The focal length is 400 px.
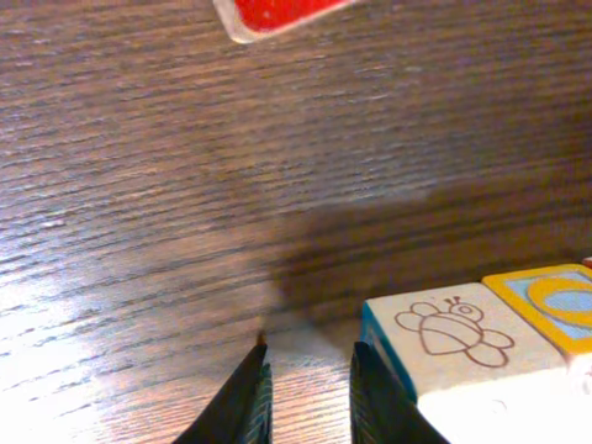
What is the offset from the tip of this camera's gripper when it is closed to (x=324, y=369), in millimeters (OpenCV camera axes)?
(4, 4, 8)

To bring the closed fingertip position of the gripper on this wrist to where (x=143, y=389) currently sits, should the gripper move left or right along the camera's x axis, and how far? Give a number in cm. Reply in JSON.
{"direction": "left", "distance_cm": 3.9}

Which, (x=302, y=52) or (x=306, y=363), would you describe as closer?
(x=302, y=52)

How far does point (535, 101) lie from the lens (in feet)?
0.276

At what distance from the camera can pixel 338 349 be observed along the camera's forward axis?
10.1 cm

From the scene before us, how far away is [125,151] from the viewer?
7.4 centimetres

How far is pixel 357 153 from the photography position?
8.2cm

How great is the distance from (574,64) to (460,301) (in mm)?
57

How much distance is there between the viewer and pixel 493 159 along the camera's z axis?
0.088 meters

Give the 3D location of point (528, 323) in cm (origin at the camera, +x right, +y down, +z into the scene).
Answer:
(5.0, 2.2, 8.3)

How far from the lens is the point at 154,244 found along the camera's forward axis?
8.2cm

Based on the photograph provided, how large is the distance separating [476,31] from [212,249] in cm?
6.9

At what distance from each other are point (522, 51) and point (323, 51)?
42 mm

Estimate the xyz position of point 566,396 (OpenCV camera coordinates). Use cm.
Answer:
(5.4, 3.5, 7.6)

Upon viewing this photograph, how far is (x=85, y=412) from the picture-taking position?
0.312 ft

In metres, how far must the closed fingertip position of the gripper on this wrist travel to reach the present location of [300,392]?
0.014

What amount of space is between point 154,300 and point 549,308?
0.087 m

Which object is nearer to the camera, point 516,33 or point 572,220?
point 516,33

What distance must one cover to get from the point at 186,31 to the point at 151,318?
59mm

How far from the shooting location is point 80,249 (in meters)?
0.080

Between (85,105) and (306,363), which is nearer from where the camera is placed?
(85,105)

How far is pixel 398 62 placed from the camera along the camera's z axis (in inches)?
3.00

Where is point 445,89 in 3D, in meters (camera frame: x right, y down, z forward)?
(0.030, -0.027, 0.080)

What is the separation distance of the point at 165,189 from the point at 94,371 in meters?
0.046
